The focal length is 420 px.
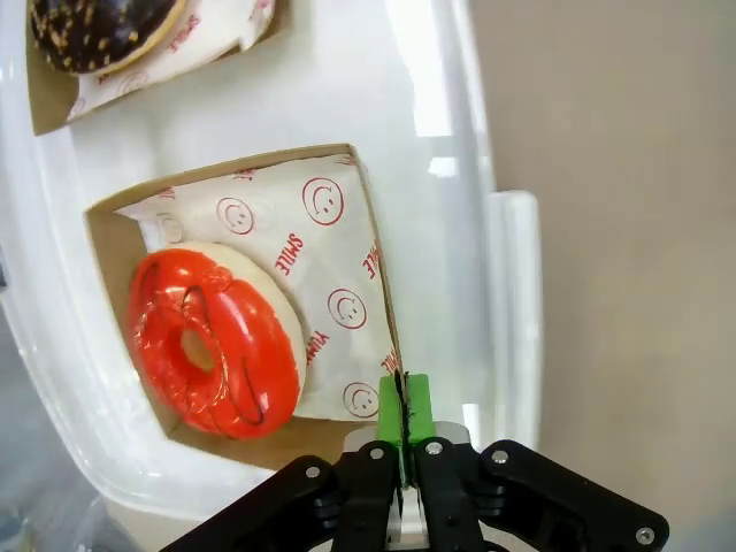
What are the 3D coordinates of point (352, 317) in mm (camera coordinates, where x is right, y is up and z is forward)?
(-6, -16, 183)

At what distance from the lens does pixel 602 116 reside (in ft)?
0.509

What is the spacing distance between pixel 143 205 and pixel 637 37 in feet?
0.812

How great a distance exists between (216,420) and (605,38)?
0.249 m

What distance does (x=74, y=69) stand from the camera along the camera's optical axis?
137 mm

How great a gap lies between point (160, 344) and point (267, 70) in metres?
0.130

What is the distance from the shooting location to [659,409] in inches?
7.86

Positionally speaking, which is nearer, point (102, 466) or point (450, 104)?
point (450, 104)

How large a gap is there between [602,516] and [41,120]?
10.13 inches

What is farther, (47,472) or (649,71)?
(47,472)

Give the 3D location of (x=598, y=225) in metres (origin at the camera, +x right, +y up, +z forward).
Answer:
(0.107, 0.026, 0.171)

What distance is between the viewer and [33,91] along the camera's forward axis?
14.0cm

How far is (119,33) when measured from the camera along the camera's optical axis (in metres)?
0.131

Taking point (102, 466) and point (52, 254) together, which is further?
point (102, 466)

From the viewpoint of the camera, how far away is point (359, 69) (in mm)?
155

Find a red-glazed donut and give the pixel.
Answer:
[213,338]

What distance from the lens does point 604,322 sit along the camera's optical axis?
0.186 meters

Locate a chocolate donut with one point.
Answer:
(105,28)

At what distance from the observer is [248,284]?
16.5 cm

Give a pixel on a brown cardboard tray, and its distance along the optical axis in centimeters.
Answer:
[109, 246], 17.0 centimeters
